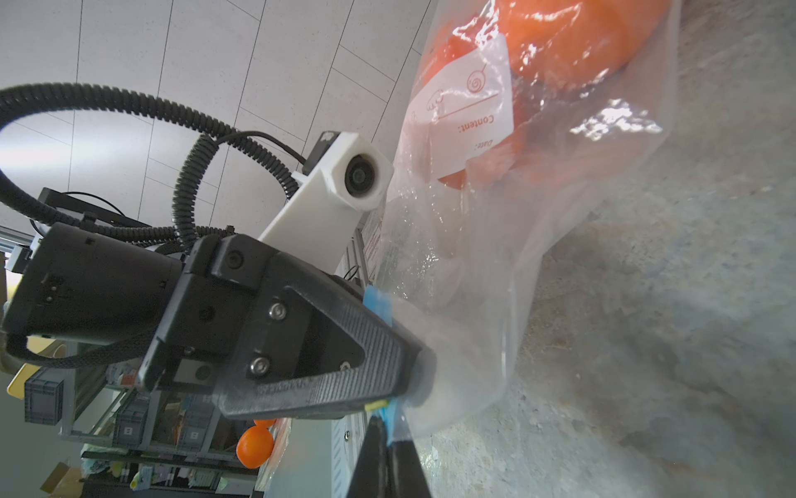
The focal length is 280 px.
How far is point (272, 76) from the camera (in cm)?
52.8
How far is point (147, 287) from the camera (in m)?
0.16
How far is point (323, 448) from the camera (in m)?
0.36
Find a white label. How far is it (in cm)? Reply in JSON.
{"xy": [468, 89], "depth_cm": 15.5}
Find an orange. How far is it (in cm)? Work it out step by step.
Location: (255, 443)
Endpoints: (243, 434), (267, 458)
Size in pixels = √((267 − 243)² + (458 − 434)²) = 34 px
True size ≈ 7.5 cm
Depth = focal length × true size ÷ size in pixels = 280 × 7.5 ÷ 34 = 61.8 cm
